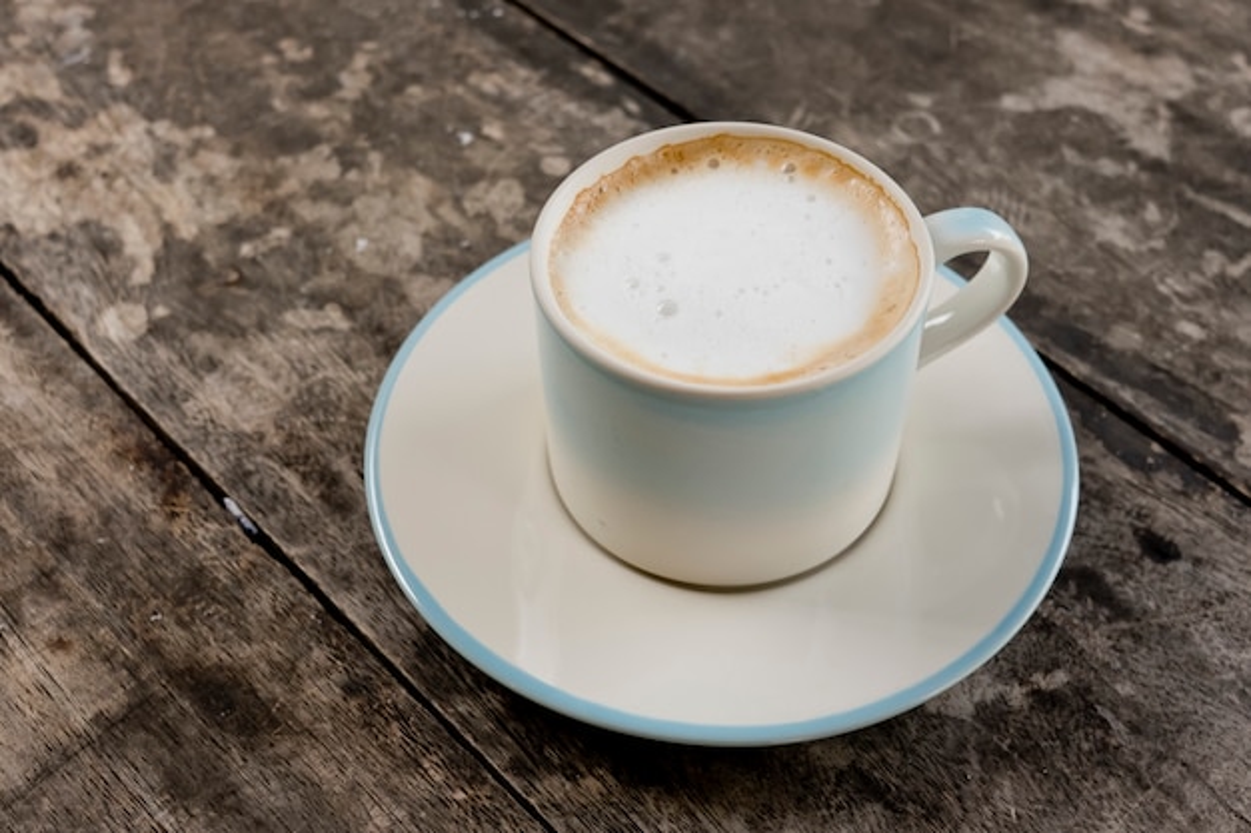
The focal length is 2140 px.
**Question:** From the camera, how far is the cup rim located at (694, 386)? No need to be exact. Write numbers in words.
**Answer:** thirty-nine centimetres

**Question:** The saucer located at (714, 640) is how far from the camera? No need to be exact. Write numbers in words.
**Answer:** forty-two centimetres

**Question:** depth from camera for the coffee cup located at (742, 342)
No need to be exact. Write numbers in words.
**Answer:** forty-one centimetres

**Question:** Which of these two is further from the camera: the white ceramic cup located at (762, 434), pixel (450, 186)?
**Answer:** pixel (450, 186)

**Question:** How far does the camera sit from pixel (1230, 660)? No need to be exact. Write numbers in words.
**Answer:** forty-four centimetres

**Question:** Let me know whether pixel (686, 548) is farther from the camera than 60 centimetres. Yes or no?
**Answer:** no

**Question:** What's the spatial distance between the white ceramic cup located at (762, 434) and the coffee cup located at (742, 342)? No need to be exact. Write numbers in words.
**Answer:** two centimetres

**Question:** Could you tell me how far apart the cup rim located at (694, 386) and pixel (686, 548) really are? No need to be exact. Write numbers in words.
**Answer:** four centimetres

